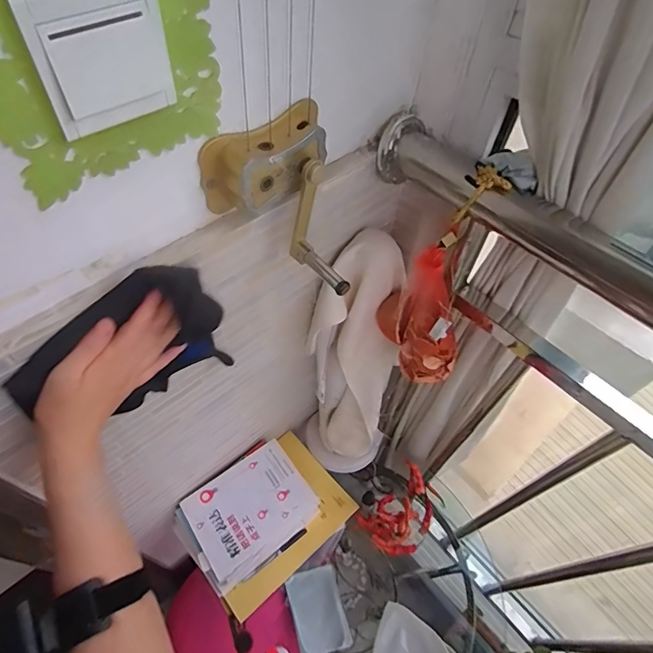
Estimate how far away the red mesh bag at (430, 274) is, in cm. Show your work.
Opposite edges: (482, 164), (412, 382)
Real size ~ 27.6 cm
Size in pixels = sqrt((482 - 412)**2 + (382 - 164)**2) = 229 px
Focal length ~ 430 px
Distance = focal length * real size / size in pixels = 430 * 27.6 / 229 = 51.8 cm
